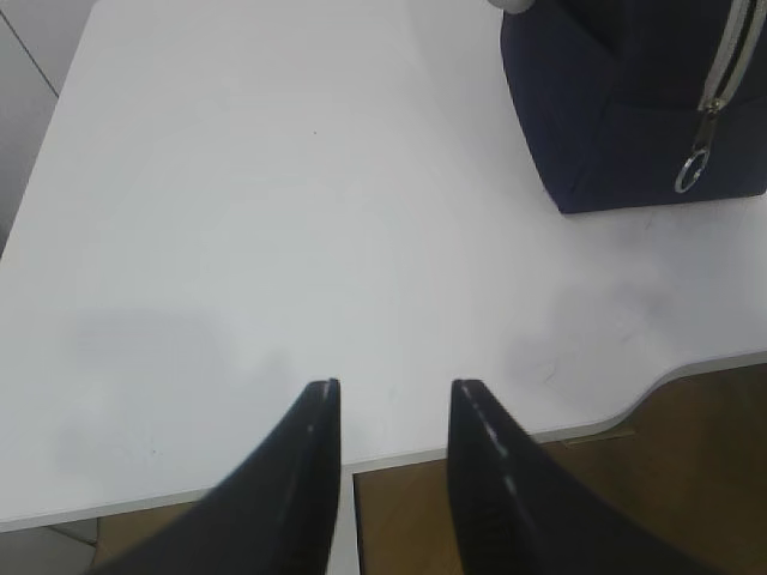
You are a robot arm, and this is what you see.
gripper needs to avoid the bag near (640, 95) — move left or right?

left

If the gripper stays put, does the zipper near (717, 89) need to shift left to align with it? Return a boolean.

true

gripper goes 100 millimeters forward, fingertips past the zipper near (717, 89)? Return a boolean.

false

